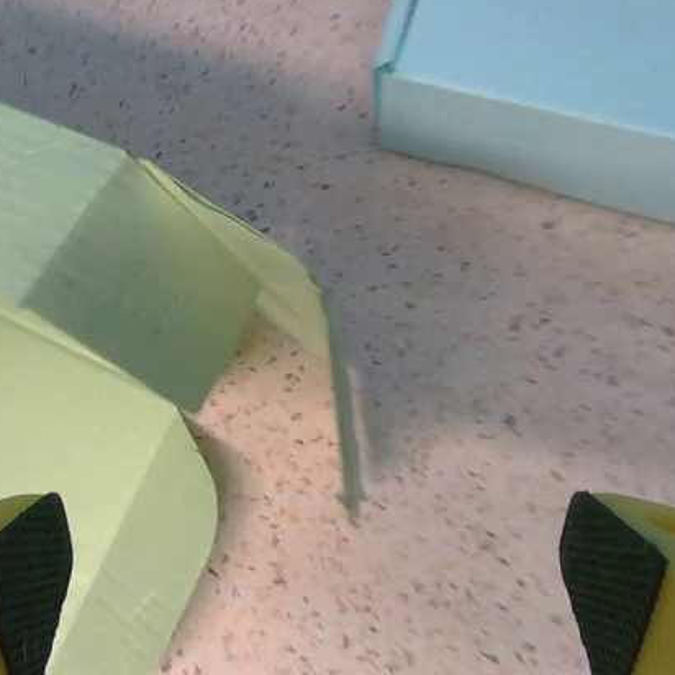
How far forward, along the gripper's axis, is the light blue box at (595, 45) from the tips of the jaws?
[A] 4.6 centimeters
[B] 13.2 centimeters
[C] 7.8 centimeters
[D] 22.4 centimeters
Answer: B
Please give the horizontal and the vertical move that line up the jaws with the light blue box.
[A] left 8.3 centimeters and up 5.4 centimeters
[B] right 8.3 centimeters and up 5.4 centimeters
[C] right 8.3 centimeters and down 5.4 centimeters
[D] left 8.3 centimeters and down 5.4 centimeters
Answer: B
